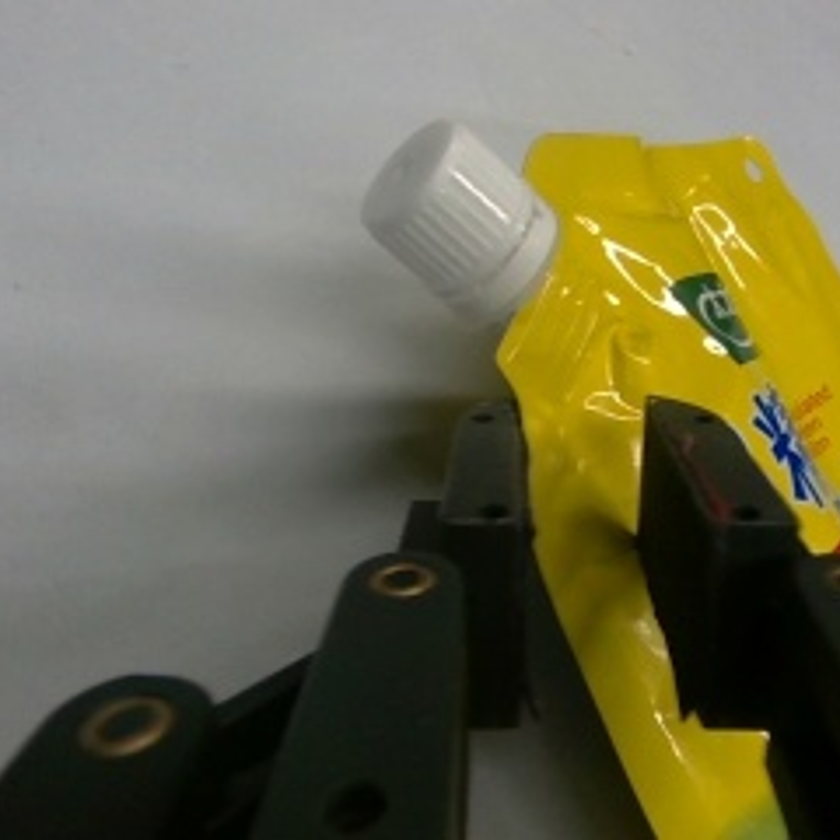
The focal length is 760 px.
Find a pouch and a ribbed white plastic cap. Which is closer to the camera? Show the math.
Pouch: at (747, 404), depth ≈ 13.1 cm
Ribbed white plastic cap: at (456, 222), depth ≈ 9.7 cm
Compare the depths: 9.7 < 13.1
Closer: ribbed white plastic cap
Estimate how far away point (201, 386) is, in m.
0.12
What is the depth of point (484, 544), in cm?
7.3
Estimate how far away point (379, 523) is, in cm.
12.4
